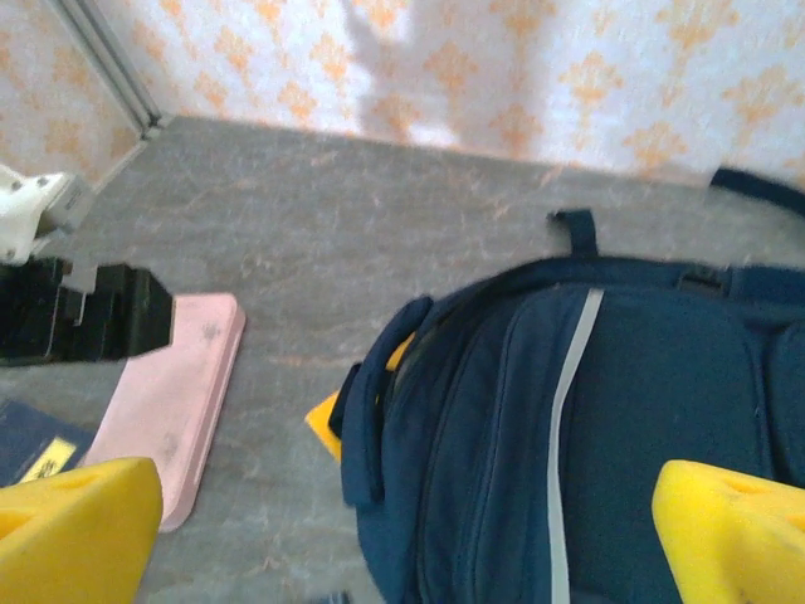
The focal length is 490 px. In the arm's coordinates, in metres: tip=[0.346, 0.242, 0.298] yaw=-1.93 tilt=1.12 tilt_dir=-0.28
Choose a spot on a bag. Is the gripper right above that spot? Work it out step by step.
Bag: at (505, 456)
Going straight down, the gripper lands: below the image
Offset right in the image ≈ 0.028 m
Offset up in the image ≈ 0.074 m
Image right, in the arm's axes = (cos(yaw), sin(yaw)) = (cos(-1.93), sin(-1.93)) = (-0.352, -0.936)
Image up, in the arm's axes = (-sin(yaw), cos(yaw)) = (0.936, -0.352)
Move = offset right * image right + offset up * image up = 0.028 * (-0.352, -0.936) + 0.074 * (0.936, -0.352) = (0.059, -0.052) m
Goal = tip + move = (0.346, 0.242) + (0.059, -0.052) = (0.405, 0.190) m
Distance to move = sqrt(0.059^2 + (-0.052)^2) = 0.079 m
Lined up (within 0.02 m)? 0.079 >= 0.02, so no
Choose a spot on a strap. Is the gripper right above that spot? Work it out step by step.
Strap: at (580, 223)
Going straight down, the gripper lands: below the image
Offset right in the image ≈ 0.130 m
Offset up in the image ≈ 0.320 m
Image right, in the arm's axes = (cos(yaw), sin(yaw)) = (cos(-1.93), sin(-1.93)) = (-0.352, -0.936)
Image up, in the arm's axes = (-sin(yaw), cos(yaw)) = (0.936, -0.352)
Move = offset right * image right + offset up * image up = 0.130 * (-0.352, -0.936) + 0.320 * (0.936, -0.352) = (0.254, -0.234) m
Goal = tip + move = (0.346, 0.242) + (0.254, -0.234) = (0.600, 0.008) m
Distance to move = sqrt(0.254^2 + (-0.234)^2) = 0.345 m
Lined up (within 0.02 m)? 0.345 >= 0.02, so no
